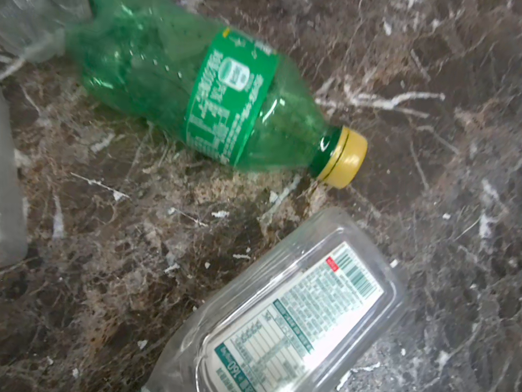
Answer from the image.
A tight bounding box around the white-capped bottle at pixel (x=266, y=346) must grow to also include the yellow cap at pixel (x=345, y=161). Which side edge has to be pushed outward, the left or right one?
right
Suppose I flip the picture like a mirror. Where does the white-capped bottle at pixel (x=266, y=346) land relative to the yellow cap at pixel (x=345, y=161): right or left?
right
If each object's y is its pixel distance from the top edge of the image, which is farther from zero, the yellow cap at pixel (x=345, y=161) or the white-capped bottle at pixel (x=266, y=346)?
the white-capped bottle
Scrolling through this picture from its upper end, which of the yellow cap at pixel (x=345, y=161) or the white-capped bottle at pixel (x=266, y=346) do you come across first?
the yellow cap
